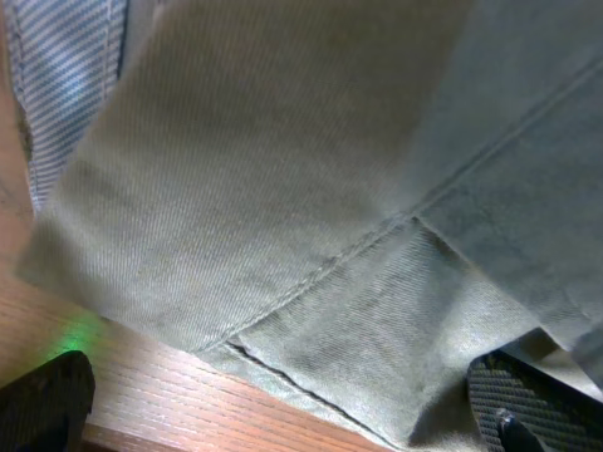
<question>i need the depth for pixel column 526, row 162
(Unit: centimeters) Just the number.</question>
<answer>6.5</answer>
<question>Between pixel column 150, row 382 and pixel column 131, row 121, what's the distance, in centimeters? Just the number.</question>
<answer>8.8</answer>
<question>Which object lies further away from the lens, pixel column 395, row 344 or pixel column 13, row 152?</question>
<answer>pixel column 395, row 344</answer>
<question>From the camera, how far is pixel column 9, row 104, in centimeters? Just the number.</question>
<answer>6.1</answer>
<question>Less than 5.6 cm between the lens and pixel column 150, row 382? Return a boolean.</question>
<answer>False</answer>
